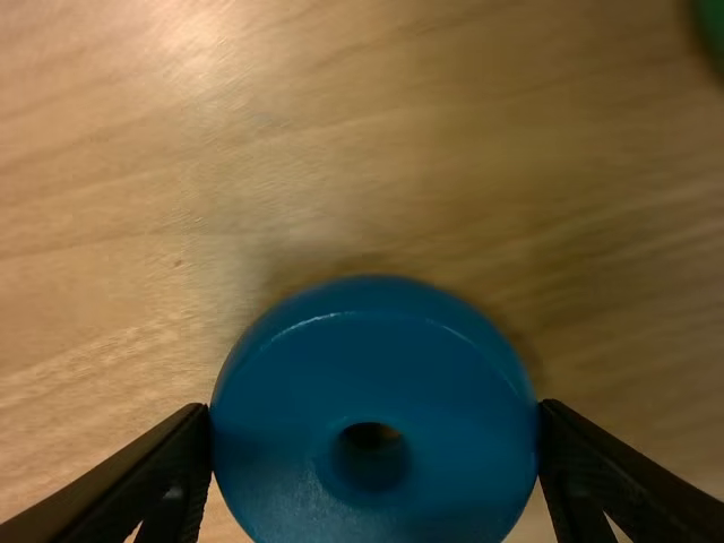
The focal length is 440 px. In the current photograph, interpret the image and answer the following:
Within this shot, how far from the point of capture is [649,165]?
8.8 cm

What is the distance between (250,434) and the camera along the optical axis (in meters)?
0.084

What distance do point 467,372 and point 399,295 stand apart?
0.061ft

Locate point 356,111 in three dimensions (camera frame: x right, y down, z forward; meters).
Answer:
(-0.002, -0.032, 0.089)

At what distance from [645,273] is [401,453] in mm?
64

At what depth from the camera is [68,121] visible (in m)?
0.093

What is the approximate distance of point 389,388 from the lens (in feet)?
0.268

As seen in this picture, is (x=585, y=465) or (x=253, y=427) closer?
(x=585, y=465)

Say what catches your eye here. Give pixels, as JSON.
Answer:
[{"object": "dark blue ring", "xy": [284, 434]}]

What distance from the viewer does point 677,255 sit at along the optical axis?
9.2cm

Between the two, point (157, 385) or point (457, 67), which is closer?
point (457, 67)

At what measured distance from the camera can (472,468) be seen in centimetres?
8.4

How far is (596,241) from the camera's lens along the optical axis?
0.092 metres

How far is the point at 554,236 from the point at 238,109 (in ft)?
0.232

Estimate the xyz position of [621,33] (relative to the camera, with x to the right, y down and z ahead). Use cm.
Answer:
(4.8, -4.4, 8.2)

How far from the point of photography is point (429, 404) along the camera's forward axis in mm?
82

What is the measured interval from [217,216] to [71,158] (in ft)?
0.112

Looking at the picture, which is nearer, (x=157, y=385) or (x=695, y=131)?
(x=695, y=131)
